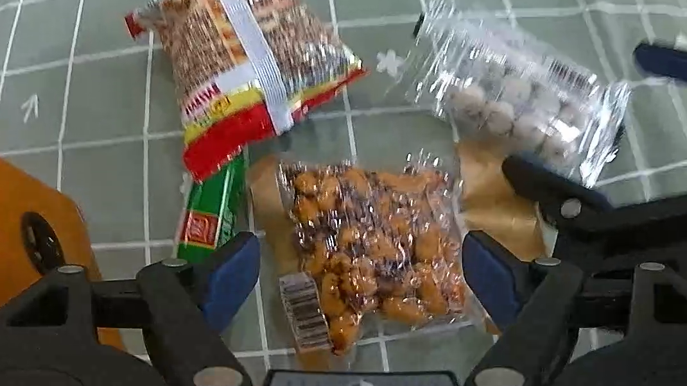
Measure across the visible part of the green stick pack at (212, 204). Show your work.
Physical size ≈ 2.3 cm
Opposite edges: (186, 199), (243, 211)
Size in the image = √((243 − 186)² + (211 − 199)²) = 58 px
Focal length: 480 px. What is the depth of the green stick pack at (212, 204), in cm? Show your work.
Depth = focal length × physical size / size in the image = 480 × 2.3 / 58 = 19.0 cm
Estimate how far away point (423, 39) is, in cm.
23.2
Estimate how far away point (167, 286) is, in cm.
8.7
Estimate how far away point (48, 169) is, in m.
0.20
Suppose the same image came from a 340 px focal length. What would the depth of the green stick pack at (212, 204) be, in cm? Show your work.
Depth = focal length × physical size / size in the image = 340 × 2.3 / 58 = 13.5 cm
